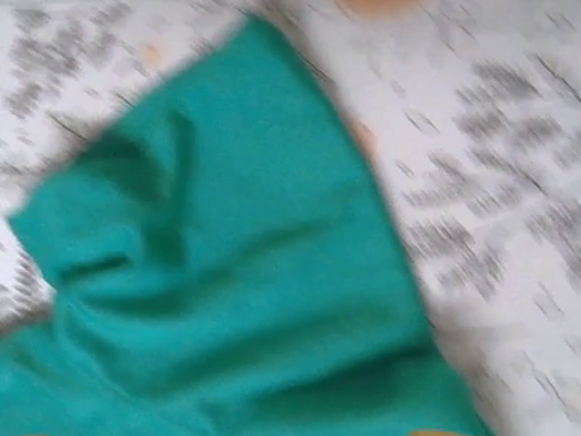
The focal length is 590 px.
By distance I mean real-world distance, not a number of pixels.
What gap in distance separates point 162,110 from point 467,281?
0.435ft

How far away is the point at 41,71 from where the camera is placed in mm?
250

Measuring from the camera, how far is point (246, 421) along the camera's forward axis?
21.7 cm

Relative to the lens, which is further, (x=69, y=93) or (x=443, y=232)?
(x=69, y=93)

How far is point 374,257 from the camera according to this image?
21.4cm

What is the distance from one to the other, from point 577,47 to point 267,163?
0.112m

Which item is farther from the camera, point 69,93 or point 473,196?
point 69,93

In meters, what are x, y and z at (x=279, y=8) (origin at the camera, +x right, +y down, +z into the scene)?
(-0.005, -0.081, 0.232)

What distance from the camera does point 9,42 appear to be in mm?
255

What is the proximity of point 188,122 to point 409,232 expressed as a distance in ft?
0.311

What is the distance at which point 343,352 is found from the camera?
212 millimetres

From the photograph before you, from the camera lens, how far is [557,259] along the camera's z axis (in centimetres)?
20.5

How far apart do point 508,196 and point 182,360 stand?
132 millimetres

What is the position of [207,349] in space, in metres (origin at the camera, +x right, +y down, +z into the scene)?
(-0.032, 0.050, 0.221)

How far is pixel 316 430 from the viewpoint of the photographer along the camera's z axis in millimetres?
212

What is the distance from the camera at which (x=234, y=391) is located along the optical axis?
218 millimetres

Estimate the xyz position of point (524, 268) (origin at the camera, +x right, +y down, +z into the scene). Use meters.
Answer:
(0.078, 0.017, 0.207)

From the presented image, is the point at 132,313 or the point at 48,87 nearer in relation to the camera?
the point at 132,313

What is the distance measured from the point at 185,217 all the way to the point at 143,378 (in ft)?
0.215

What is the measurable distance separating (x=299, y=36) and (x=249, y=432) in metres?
0.151

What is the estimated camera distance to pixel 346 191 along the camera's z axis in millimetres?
219
